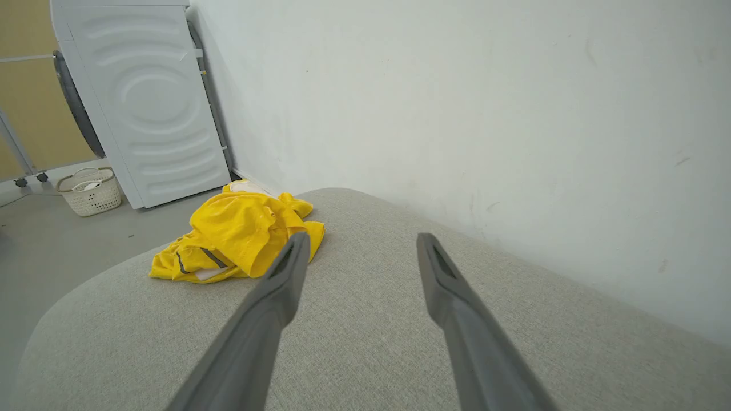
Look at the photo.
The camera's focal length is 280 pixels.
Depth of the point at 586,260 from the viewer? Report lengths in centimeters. approx. 38 cm
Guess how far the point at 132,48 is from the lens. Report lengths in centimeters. approx. 107 cm
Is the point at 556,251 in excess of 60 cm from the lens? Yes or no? no
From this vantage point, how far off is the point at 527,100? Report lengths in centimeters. approx. 37 cm
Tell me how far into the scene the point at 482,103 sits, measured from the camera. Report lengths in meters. approx. 0.42 m
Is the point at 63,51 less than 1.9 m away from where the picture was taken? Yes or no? yes
